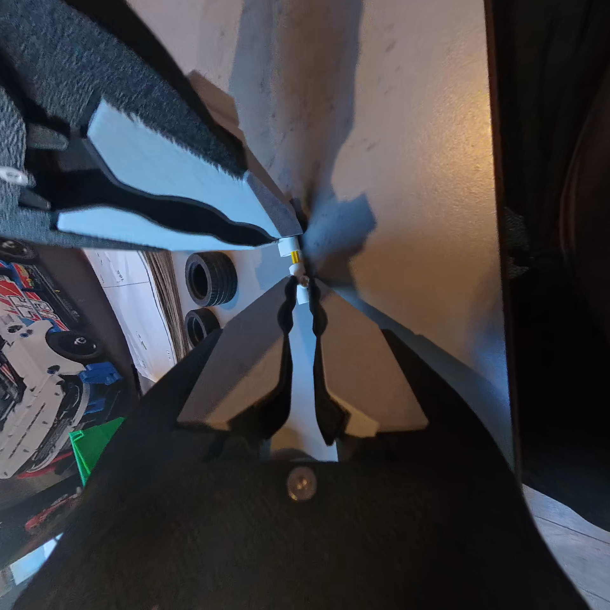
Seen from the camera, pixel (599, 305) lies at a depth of 108 millimetres.
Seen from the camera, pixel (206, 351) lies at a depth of 86 millimetres.
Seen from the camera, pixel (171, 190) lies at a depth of 89 millimetres.
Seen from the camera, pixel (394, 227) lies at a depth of 118 millimetres.
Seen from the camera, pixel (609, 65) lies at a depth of 108 millimetres.
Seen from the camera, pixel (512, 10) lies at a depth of 121 millimetres.
